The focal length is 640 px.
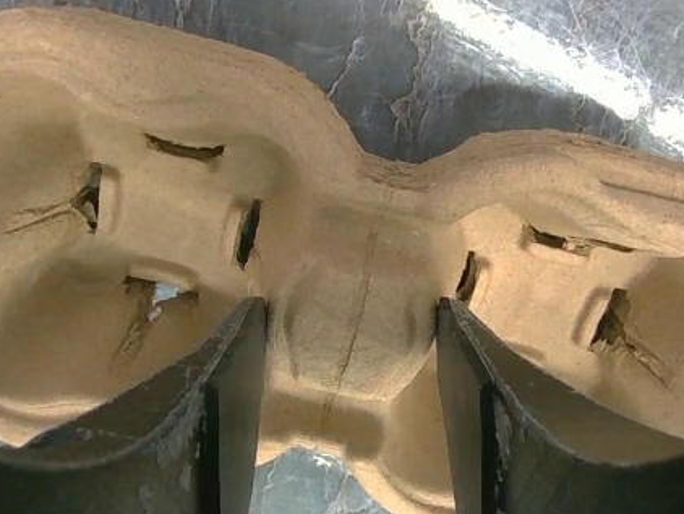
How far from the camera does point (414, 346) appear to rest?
0.147m

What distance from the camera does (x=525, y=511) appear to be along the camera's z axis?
0.068 metres

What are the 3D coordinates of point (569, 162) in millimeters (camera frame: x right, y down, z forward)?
(47, -19, 128)

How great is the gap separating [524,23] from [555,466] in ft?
0.481

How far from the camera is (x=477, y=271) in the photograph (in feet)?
0.561

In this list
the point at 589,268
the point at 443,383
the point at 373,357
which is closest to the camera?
the point at 443,383

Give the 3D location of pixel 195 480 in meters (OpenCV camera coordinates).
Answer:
(-0.018, 0.027, 0.078)

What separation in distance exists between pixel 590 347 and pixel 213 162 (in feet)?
0.392

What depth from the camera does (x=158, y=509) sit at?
64 millimetres

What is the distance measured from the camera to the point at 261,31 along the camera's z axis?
17.9cm

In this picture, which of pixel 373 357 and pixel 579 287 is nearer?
pixel 373 357

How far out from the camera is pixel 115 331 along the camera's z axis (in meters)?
0.174

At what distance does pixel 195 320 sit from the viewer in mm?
181

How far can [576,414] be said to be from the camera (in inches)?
3.20

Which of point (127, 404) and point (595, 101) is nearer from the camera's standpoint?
point (127, 404)

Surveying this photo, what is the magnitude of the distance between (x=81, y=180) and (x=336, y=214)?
0.075 meters

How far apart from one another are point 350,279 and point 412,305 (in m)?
0.015

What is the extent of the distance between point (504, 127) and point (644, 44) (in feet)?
0.149

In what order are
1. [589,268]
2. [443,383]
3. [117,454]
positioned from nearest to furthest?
[117,454] → [443,383] → [589,268]

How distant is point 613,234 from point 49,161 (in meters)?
0.134

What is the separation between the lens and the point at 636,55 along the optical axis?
6.97 inches

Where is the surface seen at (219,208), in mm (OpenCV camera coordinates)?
(-33, -13, 170)

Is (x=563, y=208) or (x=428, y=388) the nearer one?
(x=563, y=208)
